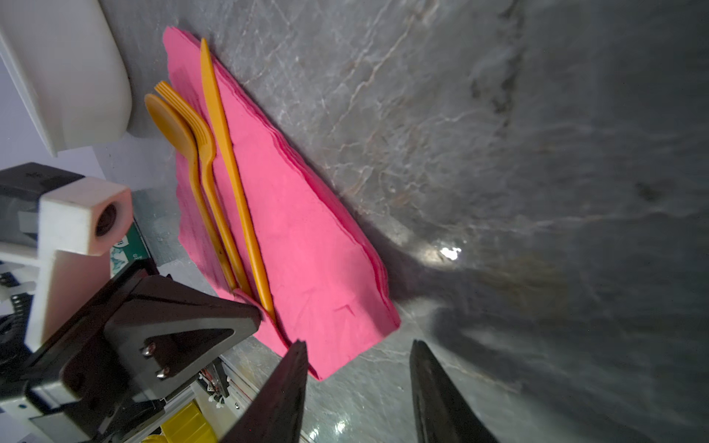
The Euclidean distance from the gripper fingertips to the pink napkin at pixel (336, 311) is 3.5 centimetres.
